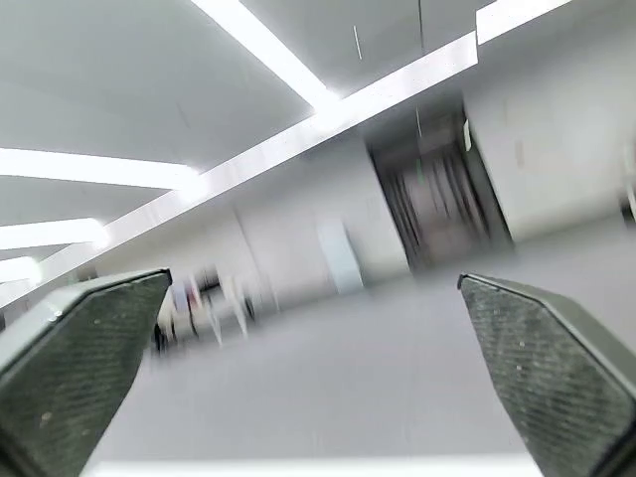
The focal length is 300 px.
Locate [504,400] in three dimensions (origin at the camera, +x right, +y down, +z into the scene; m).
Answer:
(0.048, 0.037, 0.078)

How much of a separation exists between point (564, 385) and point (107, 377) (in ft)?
0.295

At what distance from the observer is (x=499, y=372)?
3.11 inches

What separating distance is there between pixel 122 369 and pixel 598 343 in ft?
0.314

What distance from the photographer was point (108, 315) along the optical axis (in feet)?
0.205

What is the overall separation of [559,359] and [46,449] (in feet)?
0.310

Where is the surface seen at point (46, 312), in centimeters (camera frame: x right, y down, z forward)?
(-5.4, 1.1, 6.0)

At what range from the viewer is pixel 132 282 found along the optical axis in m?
0.076

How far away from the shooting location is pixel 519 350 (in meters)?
0.071

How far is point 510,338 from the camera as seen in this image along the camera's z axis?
7.4cm

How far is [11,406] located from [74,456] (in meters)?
0.015

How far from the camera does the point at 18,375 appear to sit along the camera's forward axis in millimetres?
46

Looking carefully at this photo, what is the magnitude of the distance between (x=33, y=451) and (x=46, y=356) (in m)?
0.016

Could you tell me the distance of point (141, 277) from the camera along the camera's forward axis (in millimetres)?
82

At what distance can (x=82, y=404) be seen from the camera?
0.054 metres

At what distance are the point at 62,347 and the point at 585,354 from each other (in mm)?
92

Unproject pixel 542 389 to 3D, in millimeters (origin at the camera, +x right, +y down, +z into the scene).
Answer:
(48, 28, 64)

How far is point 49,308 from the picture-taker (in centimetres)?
6.2
